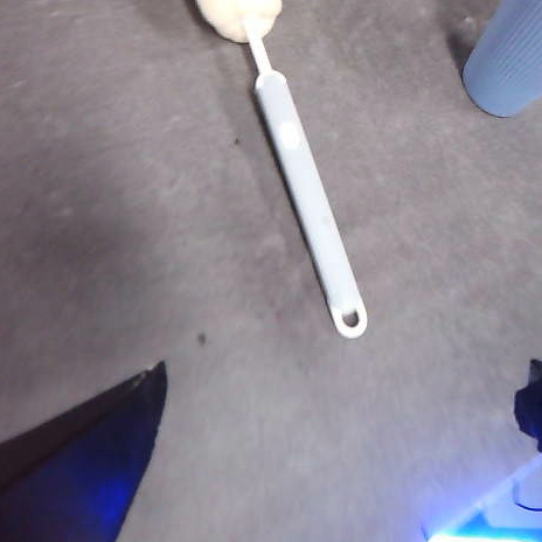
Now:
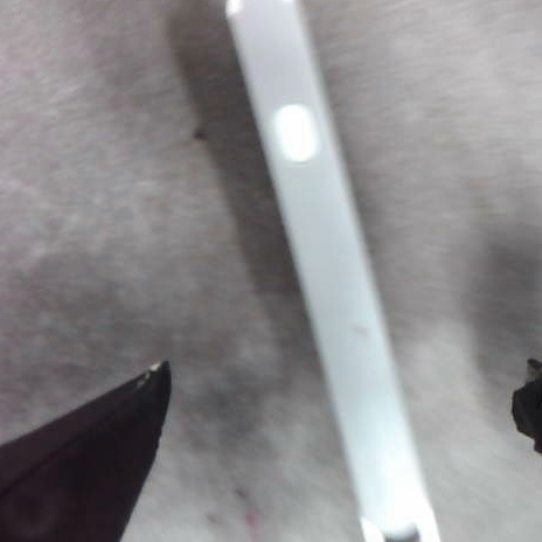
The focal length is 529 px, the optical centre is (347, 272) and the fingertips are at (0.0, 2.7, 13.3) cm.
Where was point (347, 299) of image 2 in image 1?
[318, 205]
